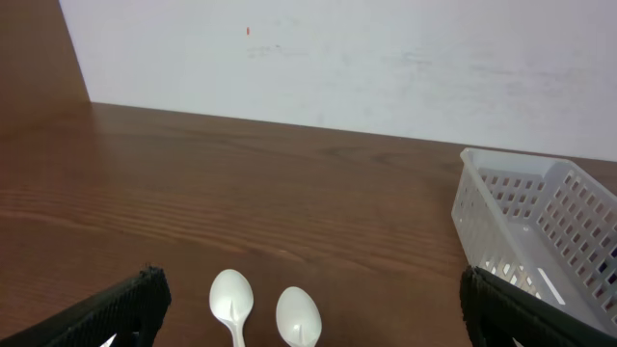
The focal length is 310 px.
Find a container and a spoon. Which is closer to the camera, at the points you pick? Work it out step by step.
Container: pixel (534, 211), depth: about 39.5 cm
Spoon: pixel (229, 290), depth: about 28.7 cm
Compare the depths: 28.7 < 39.5
Closer: spoon
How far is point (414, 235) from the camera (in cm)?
37.6
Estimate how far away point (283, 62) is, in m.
0.574
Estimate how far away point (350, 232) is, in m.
0.372
